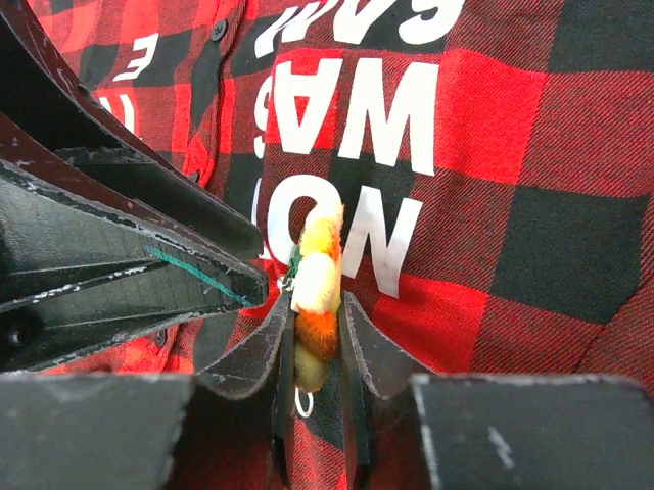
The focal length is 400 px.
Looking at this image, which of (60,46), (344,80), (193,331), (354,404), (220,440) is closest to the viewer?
(220,440)

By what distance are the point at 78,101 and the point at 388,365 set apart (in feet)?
0.409

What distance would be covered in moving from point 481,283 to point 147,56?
242 millimetres

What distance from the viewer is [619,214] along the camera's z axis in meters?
0.111

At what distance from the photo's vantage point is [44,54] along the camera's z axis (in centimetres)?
12.2

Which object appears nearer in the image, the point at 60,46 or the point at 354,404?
the point at 354,404

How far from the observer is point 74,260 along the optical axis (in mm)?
111

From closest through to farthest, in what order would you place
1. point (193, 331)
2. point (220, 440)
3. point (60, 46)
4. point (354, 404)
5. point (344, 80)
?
point (220, 440), point (354, 404), point (344, 80), point (193, 331), point (60, 46)

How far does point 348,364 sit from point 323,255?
0.040 metres

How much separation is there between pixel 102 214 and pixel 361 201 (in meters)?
0.087

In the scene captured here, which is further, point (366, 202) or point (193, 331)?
point (193, 331)

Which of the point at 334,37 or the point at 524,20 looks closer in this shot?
the point at 524,20

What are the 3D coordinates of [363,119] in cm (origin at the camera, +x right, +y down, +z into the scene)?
(1.4, -4.7, 15.0)

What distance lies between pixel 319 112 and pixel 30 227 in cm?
10.3

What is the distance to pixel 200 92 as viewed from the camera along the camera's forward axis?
0.213 meters

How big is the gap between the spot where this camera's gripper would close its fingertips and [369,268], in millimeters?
22

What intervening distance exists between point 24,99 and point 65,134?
0.014 m

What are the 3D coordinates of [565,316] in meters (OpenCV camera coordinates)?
(0.070, 0.021, 0.115)

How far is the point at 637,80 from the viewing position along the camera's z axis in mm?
114

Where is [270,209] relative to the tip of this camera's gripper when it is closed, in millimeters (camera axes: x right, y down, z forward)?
(-21, -36, 16)

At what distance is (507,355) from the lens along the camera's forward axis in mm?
123

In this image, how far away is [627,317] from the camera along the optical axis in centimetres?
10.6

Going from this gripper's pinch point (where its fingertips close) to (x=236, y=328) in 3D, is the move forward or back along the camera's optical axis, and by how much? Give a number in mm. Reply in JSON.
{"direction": "forward", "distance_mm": 35}

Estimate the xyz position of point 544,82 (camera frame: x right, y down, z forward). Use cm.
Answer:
(7.1, -5.3, 12.8)

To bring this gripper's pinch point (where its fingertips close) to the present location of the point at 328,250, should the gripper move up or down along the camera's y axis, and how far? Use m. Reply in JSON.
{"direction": "up", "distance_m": 0.019}

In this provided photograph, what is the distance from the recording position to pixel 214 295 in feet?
0.428

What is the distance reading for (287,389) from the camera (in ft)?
0.265
